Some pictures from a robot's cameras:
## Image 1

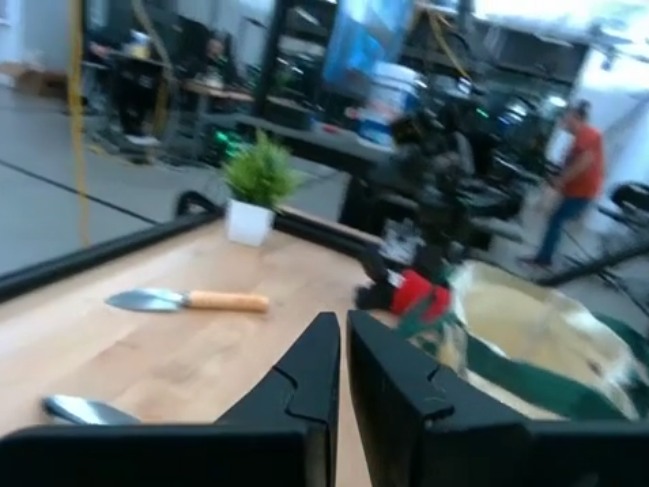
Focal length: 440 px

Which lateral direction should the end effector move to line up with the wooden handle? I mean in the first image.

Left

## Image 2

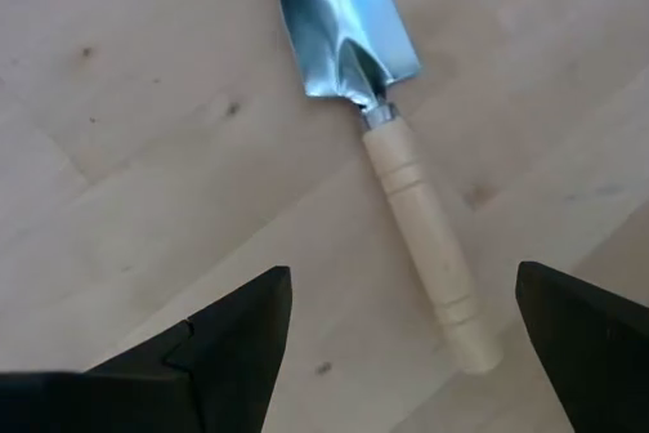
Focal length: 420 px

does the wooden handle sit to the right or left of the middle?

Right

